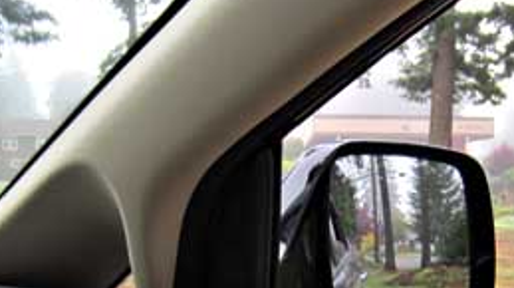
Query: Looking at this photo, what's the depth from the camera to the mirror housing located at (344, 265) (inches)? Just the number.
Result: 34.7
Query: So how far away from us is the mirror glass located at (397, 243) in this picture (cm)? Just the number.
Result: 87.6
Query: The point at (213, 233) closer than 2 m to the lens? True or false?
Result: True.
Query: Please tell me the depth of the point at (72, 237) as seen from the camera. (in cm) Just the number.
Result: 87.7
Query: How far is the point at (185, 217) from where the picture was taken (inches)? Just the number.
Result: 32.7
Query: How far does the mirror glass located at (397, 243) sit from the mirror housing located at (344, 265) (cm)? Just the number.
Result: 5.4
